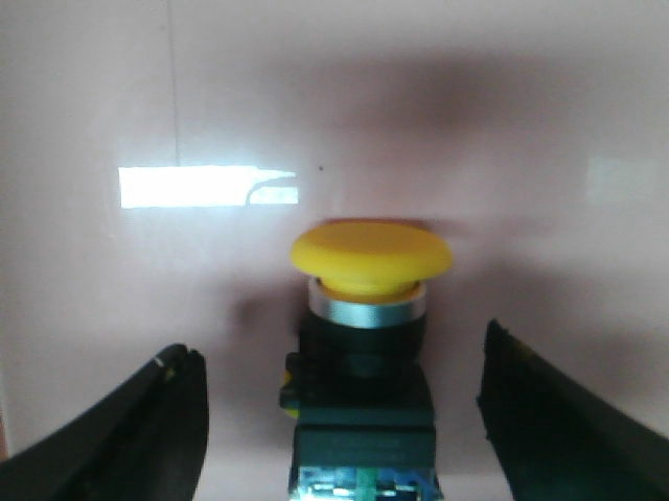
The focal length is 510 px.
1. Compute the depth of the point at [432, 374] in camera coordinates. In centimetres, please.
15.2 cm from the camera.
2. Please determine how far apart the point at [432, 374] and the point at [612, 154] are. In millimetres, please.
Roughly 79 mm in a straight line.
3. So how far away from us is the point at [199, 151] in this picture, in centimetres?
The point at [199, 151] sits about 14.0 cm away.
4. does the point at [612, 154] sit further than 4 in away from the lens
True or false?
True.
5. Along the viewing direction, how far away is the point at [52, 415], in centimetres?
That's 15.1 cm.
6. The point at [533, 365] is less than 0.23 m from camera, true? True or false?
True.
